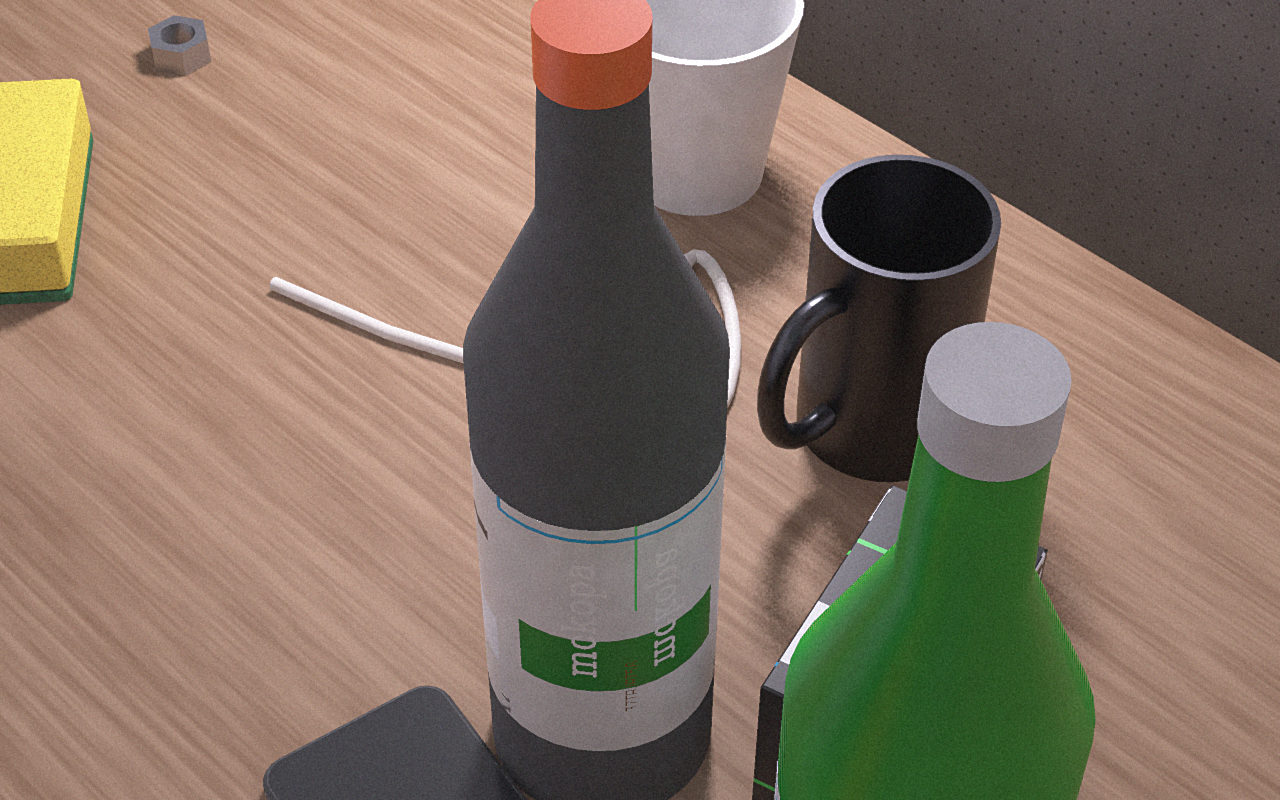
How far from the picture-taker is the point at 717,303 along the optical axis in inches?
35.00

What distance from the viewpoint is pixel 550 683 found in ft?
2.189

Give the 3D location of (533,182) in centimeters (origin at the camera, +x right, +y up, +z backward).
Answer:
(-4.7, 9.6, -94.1)

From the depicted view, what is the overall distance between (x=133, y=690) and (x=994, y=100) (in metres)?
0.503

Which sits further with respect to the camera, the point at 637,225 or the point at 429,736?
the point at 429,736

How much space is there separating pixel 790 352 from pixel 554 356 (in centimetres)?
19.6

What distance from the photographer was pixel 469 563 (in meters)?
0.793

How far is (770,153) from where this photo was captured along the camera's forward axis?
3.134ft

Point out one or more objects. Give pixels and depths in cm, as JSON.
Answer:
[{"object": "cup", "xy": [716, 97], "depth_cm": 86.7}, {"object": "mug", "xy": [878, 309], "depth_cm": 75.7}]

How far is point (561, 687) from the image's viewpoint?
0.667 metres

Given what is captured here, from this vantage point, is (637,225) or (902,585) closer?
(902,585)

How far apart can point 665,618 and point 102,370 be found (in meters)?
0.319

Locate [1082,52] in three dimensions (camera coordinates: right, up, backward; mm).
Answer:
(199, 157, -964)

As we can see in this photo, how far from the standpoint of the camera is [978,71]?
3.343 feet

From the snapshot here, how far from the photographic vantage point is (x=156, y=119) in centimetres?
97.0

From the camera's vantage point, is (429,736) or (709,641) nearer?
(709,641)

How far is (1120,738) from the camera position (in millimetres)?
741
